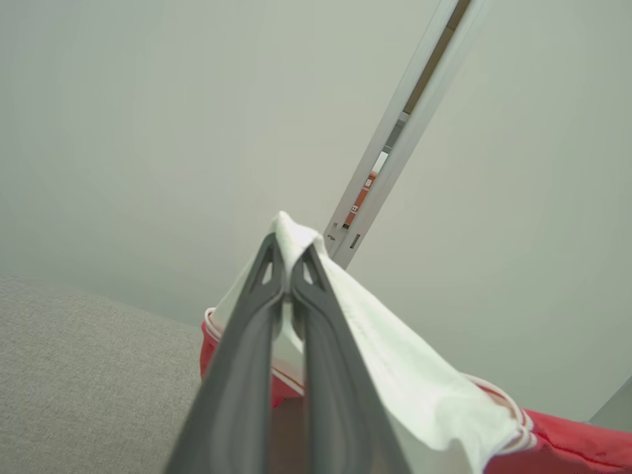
the spot at pixel (150, 187) z distance from camera: 62.1 cm.
closer to viewer the spot at pixel (209, 271) vs the spot at pixel (5, 389): The spot at pixel (5, 389).
the spot at pixel (103, 178) camera depth: 60.1 cm.
the spot at pixel (16, 368) observed depth: 24.1 cm.
the spot at pixel (442, 330)/the spot at pixel (76, 104) farther from lens: The spot at pixel (442, 330).
the spot at pixel (442, 330) / the spot at pixel (5, 389) distance: 82.3 cm.
